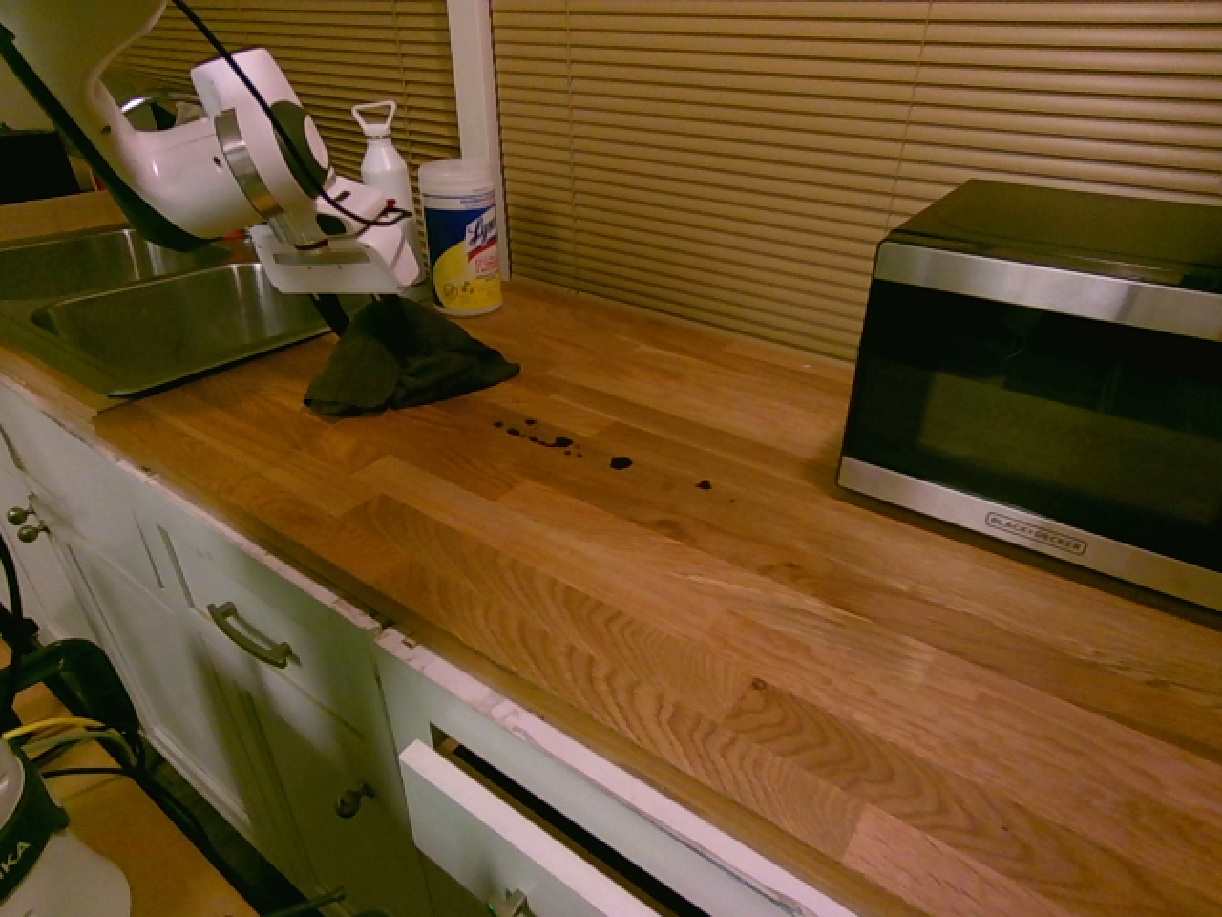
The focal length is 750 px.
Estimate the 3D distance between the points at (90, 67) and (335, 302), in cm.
40.0
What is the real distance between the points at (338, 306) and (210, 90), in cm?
27.1
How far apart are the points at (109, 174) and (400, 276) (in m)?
0.269
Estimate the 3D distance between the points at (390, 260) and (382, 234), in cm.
2.8
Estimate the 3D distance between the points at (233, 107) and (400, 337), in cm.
29.5
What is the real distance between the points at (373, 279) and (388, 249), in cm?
4.6
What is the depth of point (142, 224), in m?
0.651
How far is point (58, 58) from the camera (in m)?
0.500
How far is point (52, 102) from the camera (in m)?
0.536
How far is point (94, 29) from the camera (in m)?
0.482
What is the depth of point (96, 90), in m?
0.544
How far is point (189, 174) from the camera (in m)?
0.643
